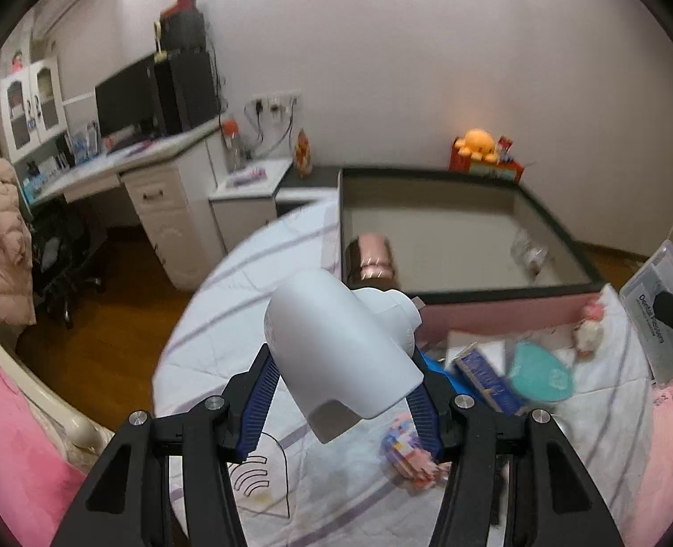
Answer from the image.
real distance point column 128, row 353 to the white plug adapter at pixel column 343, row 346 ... 137.3 centimeters
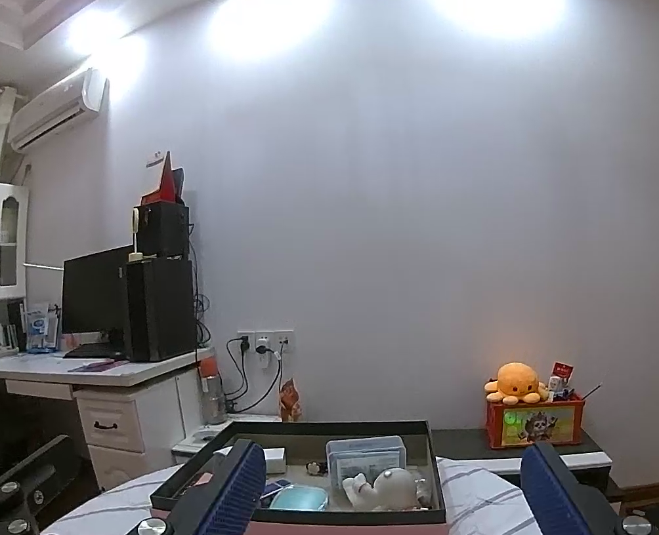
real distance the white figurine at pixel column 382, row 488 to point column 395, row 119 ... 143.4 centimeters
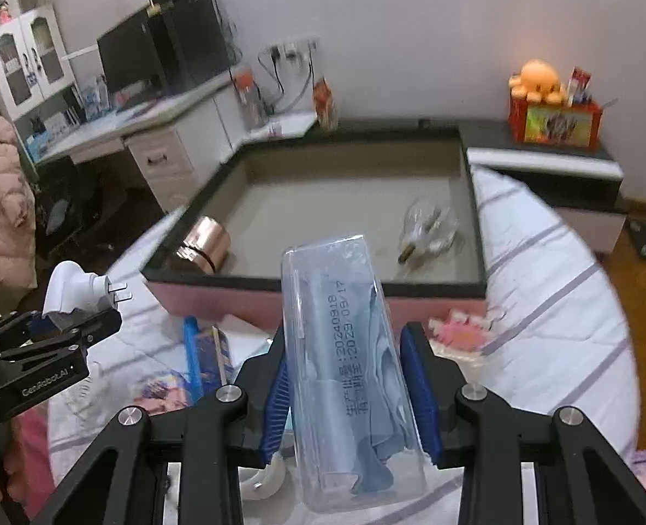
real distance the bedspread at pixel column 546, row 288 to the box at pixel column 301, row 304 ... 21.4 centimeters
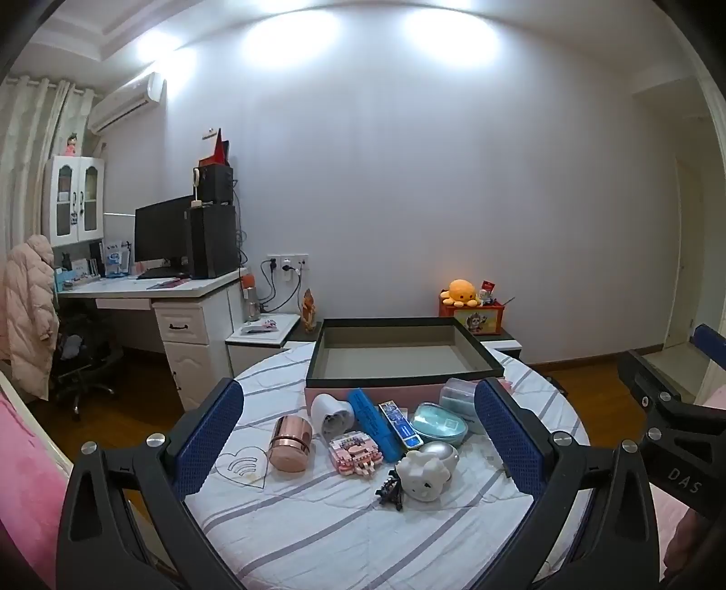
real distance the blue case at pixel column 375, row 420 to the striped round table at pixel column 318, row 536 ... 15.5 centimeters
